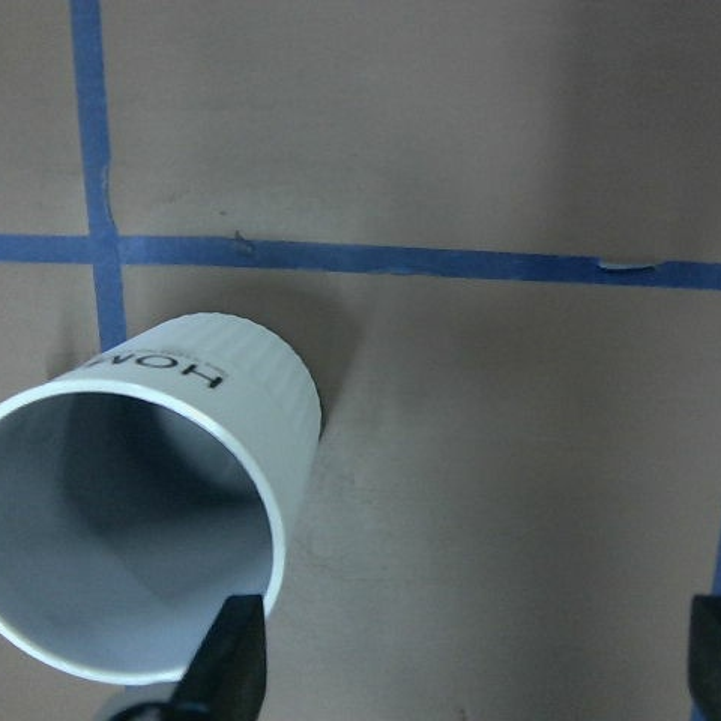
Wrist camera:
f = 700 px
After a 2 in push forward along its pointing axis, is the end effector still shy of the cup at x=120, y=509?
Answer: Yes.
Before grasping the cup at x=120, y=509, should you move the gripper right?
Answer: No.
